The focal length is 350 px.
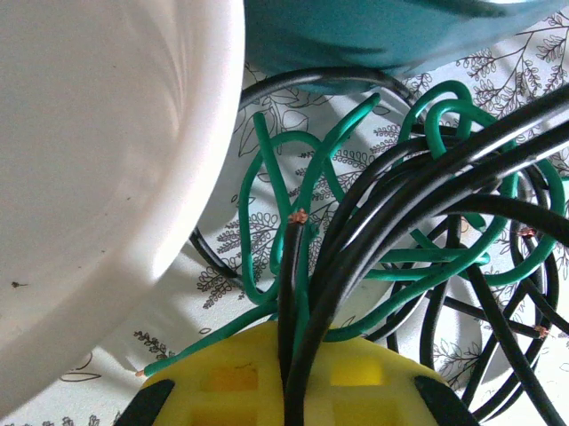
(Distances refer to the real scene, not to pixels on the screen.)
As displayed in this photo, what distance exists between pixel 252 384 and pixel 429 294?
7.4 cm

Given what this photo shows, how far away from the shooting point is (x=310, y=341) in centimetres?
6.2

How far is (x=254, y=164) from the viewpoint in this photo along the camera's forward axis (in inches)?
4.16

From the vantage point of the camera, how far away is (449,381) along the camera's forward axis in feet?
0.384

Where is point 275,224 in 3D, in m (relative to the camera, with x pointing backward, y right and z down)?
(-0.107, -0.004, 0.004)

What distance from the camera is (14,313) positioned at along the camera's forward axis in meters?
0.087

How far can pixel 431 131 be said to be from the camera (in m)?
0.086

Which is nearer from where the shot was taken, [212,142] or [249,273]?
[212,142]

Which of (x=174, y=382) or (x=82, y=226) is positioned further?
(x=82, y=226)

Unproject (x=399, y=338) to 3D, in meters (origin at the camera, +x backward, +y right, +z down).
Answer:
(-0.114, 0.037, 0.041)

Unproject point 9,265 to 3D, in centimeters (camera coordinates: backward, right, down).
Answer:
(-8.7, -7.1, 1.3)

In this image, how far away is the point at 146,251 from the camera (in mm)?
41

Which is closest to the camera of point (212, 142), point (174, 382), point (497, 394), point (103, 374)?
point (212, 142)

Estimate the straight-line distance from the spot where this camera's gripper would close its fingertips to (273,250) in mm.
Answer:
25

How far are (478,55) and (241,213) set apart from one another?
0.112 meters

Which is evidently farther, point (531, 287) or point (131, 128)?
point (531, 287)

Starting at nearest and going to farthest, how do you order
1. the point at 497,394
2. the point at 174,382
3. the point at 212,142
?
the point at 212,142 → the point at 174,382 → the point at 497,394

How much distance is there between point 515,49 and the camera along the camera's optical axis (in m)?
0.139

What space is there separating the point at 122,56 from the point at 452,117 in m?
0.112

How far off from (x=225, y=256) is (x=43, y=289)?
0.156ft

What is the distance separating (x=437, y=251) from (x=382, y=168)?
0.026 metres

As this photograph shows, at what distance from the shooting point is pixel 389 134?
0.395 ft

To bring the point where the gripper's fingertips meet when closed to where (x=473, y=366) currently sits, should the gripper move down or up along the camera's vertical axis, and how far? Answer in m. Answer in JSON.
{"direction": "down", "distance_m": 0.019}

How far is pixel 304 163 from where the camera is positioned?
0.366 ft

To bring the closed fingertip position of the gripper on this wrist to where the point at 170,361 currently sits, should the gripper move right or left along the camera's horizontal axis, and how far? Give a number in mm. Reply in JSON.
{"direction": "left", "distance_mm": 34}

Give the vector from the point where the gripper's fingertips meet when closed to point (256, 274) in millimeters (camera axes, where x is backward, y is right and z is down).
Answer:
(-11, -11, -16)

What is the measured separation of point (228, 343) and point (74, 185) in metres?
0.059
